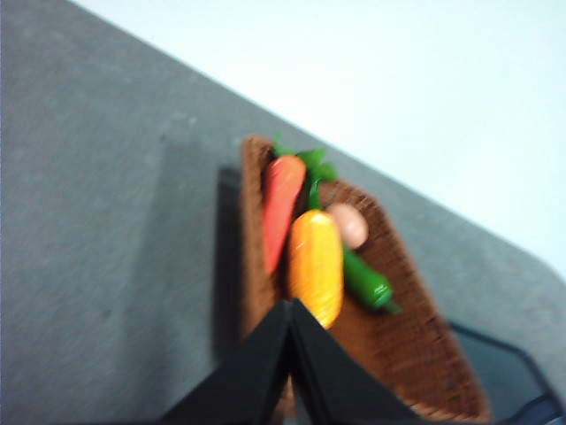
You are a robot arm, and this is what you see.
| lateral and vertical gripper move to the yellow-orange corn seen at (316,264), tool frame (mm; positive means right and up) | +21, -85 |
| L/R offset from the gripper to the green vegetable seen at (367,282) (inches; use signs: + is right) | +2.9 |
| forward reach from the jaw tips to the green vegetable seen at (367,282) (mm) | 232 |
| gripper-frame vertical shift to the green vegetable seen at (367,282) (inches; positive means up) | -4.9 |
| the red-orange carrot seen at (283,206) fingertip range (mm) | 266 |
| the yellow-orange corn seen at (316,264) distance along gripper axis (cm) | 19.1 |
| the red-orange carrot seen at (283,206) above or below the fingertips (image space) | above |
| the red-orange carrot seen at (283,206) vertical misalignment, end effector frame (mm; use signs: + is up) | -59 |
